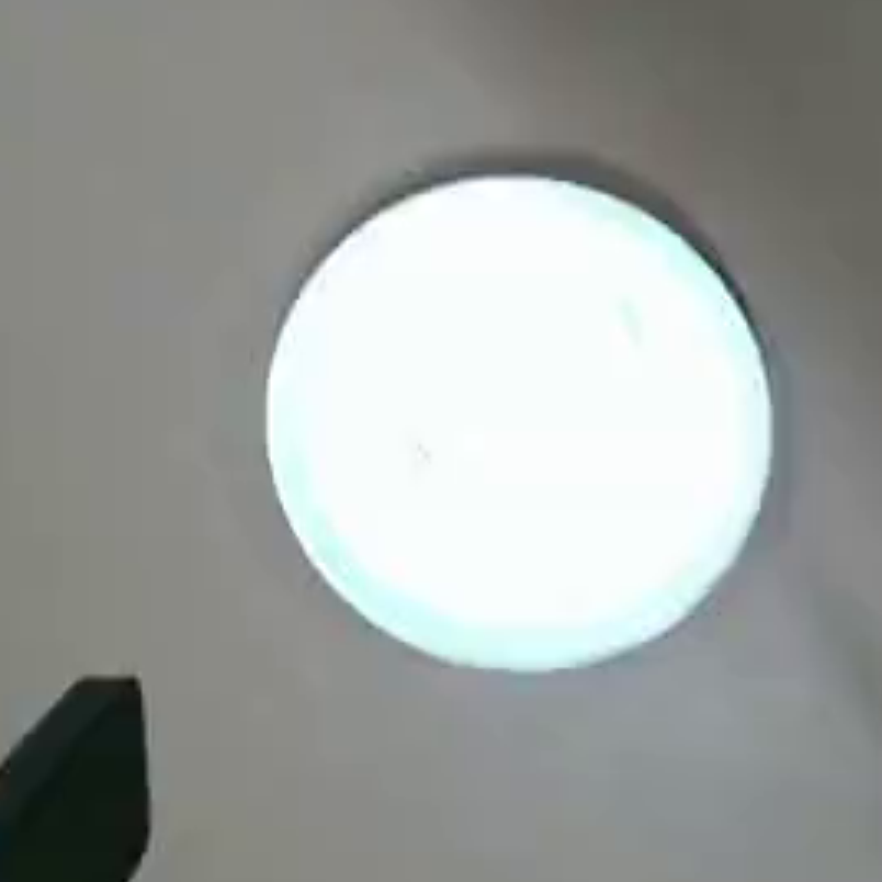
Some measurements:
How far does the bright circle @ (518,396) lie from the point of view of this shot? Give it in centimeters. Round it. 48 centimeters
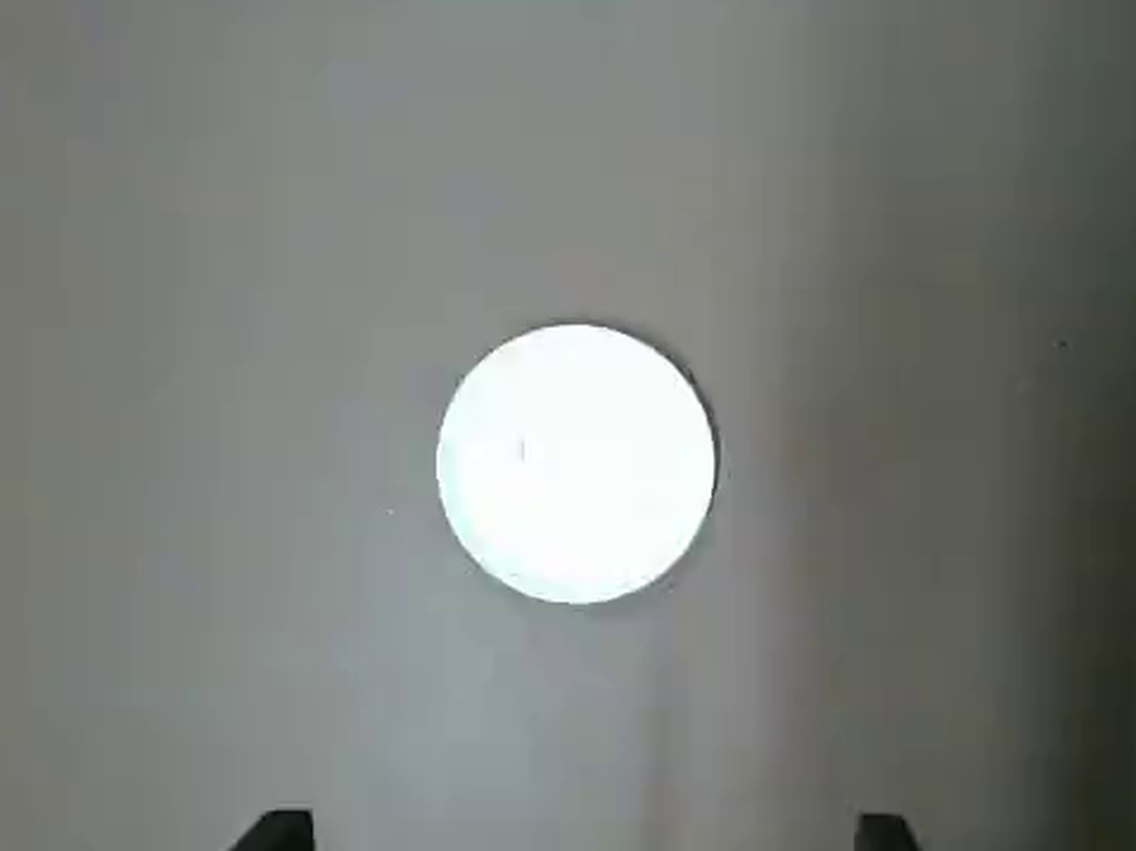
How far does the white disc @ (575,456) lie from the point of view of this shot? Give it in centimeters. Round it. 62 centimeters
